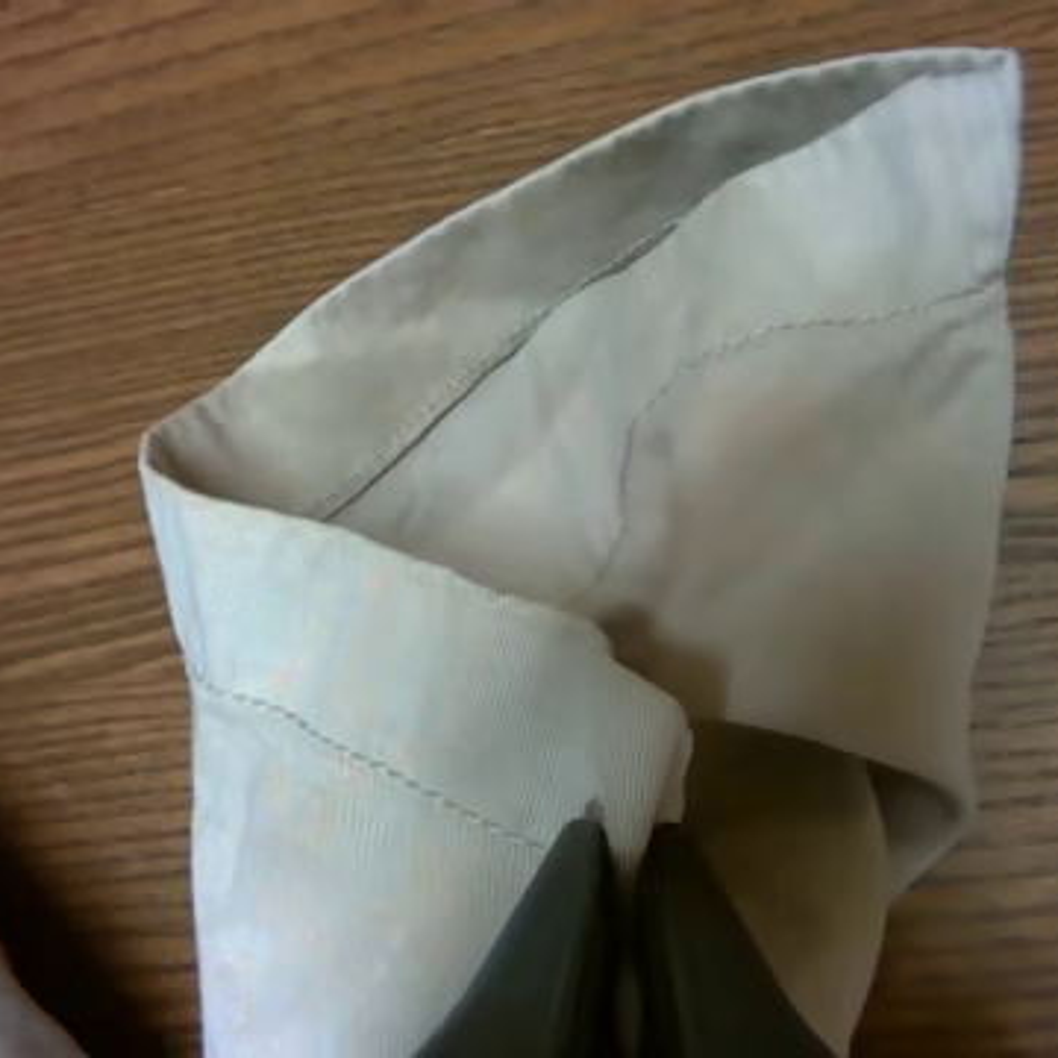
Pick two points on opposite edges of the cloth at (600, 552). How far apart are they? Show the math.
True size ~ 13.7 cm
Edge pixels: (160, 555), (995, 550)
Size in the image = sqrt((995 - 160)**2 + (555 - 550)**2) = 835 px
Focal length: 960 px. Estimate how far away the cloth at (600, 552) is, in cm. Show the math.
Distance from the camera = focal length * true size / size in the image = 960 * 13.7 / 835 = 15.8 cm
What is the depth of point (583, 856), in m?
0.082
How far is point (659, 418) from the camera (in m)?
0.153
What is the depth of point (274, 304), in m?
0.174
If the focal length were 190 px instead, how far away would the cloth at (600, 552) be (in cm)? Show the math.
Distance from the camera = focal length * true size / size in the image = 190 * 13.7 / 835 = 3.1 cm
